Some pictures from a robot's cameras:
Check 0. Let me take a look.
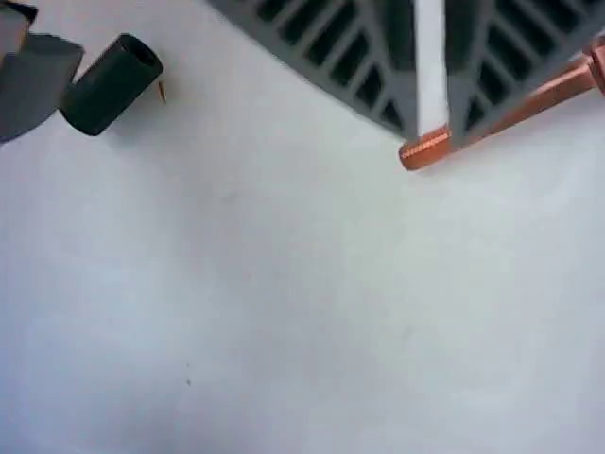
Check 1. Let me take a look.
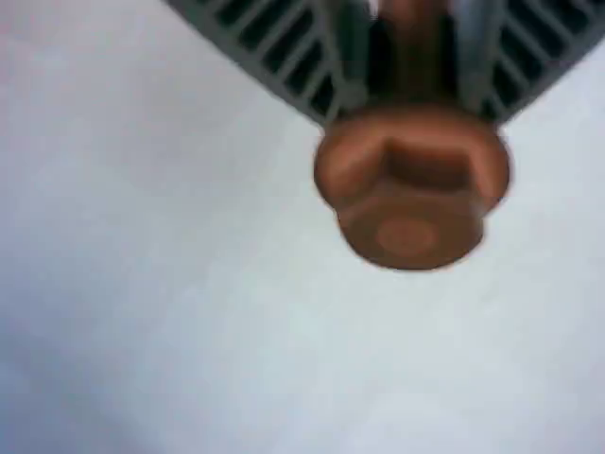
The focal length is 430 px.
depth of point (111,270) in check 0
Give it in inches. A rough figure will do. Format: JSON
{"estimate_in": 11}

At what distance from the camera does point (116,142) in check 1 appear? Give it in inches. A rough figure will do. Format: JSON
{"estimate_in": 9}

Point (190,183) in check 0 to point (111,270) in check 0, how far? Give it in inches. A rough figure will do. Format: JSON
{"estimate_in": 3}

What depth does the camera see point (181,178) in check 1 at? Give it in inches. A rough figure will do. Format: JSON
{"estimate_in": 9}

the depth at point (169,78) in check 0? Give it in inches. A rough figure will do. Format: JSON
{"estimate_in": 11}

